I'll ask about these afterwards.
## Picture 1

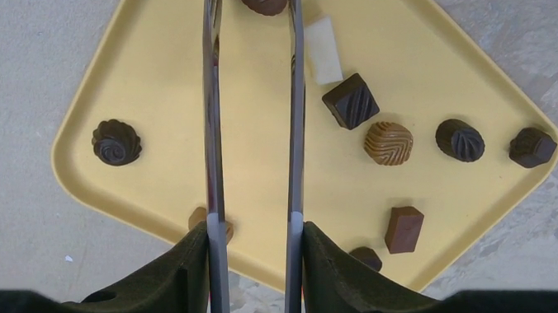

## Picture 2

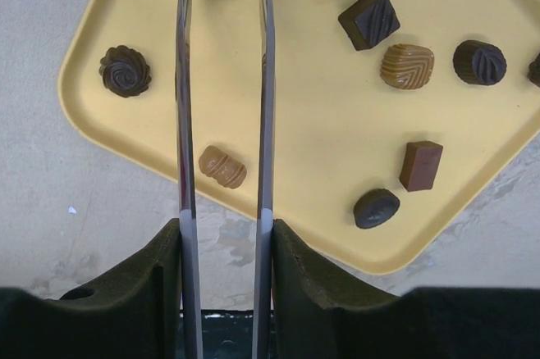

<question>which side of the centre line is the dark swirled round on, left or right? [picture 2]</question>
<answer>left</answer>
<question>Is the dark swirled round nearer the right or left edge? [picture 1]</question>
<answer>right</answer>
